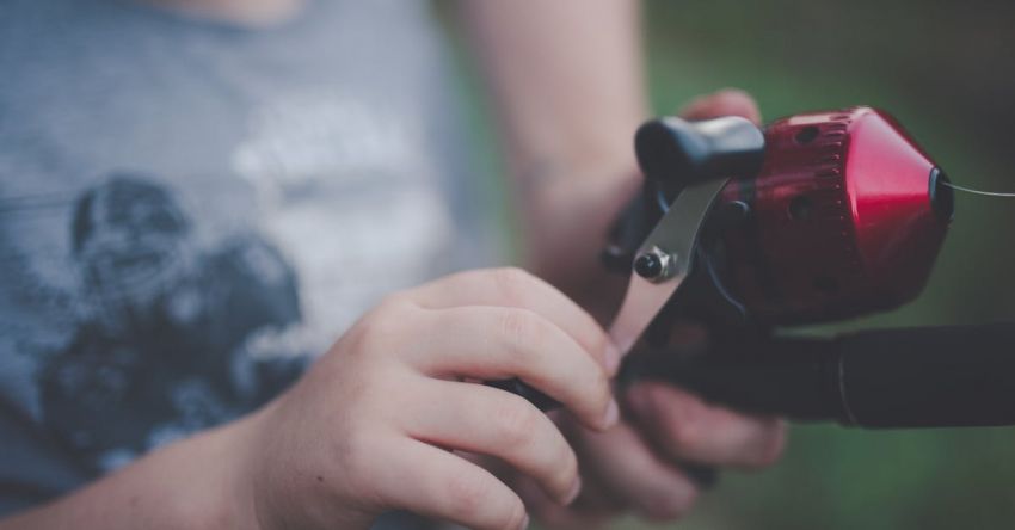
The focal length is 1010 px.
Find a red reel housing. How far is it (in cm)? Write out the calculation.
Pixel: (835, 220)
Endpoints: (739, 299), (918, 148)
Apparent span = sqrt((918 - 739)^2 + (299 - 148)^2) = 234 px
True span: about 6.8 cm
Depth = focal length * true span / apparent span = 1010 * 6.8 / 234 = 29.4 cm
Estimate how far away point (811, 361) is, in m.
0.33
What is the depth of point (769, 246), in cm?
29.9
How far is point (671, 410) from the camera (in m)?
0.40
